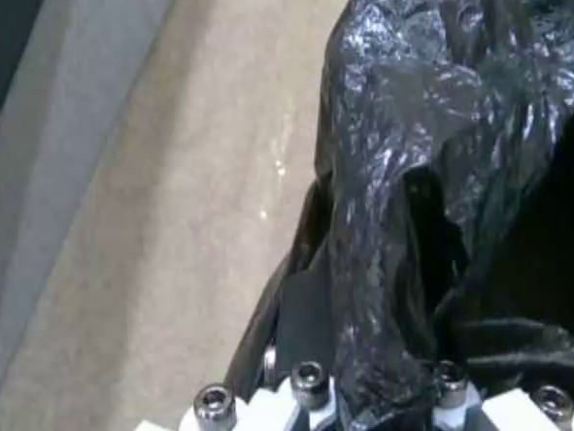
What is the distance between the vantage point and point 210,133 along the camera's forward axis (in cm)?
59.1

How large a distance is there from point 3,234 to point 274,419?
0.50m

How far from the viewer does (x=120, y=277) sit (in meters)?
0.54

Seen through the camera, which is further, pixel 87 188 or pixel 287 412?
pixel 87 188

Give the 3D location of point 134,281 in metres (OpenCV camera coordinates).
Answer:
(-0.170, 0.056, 0.538)

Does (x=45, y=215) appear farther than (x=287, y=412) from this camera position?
Yes

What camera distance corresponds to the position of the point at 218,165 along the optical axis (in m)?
0.57

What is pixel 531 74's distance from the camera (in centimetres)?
11.3

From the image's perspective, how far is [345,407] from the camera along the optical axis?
0.09m

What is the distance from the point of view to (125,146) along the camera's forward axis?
611 millimetres

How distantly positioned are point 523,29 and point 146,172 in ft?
1.73

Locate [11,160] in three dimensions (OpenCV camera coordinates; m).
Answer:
(-0.274, -0.040, 0.486)

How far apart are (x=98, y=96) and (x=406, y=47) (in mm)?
539

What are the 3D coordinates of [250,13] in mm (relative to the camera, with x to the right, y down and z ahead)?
(-49, -203, 654)

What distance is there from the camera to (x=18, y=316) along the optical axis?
528 millimetres

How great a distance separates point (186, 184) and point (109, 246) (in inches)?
4.09

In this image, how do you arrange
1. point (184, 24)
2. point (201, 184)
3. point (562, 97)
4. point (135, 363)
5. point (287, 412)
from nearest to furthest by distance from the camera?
1. point (287, 412)
2. point (562, 97)
3. point (135, 363)
4. point (201, 184)
5. point (184, 24)

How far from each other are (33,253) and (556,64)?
1.784ft

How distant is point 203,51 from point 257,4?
0.291 ft

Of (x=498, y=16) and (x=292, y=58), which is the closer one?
(x=498, y=16)

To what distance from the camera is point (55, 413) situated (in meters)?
0.50

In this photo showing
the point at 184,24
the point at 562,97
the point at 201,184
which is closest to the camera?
the point at 562,97

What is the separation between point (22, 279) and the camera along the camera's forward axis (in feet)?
1.72
